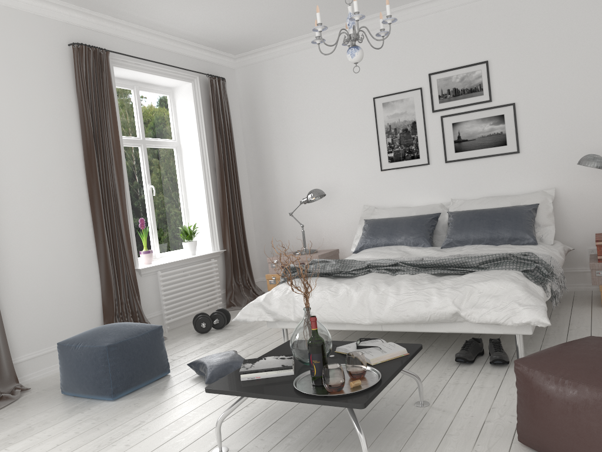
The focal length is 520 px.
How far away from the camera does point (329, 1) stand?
5.06 meters

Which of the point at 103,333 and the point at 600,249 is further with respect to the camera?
the point at 600,249

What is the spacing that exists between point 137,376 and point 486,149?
3.85 meters

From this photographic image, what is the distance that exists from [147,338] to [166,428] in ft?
2.89

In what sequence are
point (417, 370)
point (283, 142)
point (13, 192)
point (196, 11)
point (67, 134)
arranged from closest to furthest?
point (417, 370) → point (13, 192) → point (67, 134) → point (196, 11) → point (283, 142)

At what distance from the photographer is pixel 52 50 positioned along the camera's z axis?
172 inches

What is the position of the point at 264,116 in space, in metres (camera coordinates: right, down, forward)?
(-0.45, -1.35, 6.46)

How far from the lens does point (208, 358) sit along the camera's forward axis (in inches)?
143

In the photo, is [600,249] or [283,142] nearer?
[600,249]

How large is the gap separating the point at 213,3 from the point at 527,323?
3805 mm

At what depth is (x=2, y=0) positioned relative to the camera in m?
4.00

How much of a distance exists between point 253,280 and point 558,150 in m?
3.64

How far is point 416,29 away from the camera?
5447mm

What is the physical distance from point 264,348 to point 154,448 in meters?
1.66

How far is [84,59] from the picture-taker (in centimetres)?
453

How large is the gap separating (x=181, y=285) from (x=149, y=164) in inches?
54.2

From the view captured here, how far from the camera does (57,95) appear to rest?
4.37 meters

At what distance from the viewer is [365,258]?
4.76 metres

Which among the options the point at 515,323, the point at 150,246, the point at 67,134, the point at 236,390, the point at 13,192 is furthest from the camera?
the point at 150,246

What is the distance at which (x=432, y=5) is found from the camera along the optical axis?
5321 mm

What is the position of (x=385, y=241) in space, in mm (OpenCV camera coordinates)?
(827, 147, 5111)

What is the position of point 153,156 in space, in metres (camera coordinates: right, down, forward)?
(-1.63, -0.76, 5.76)

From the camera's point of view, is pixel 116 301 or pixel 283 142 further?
pixel 283 142
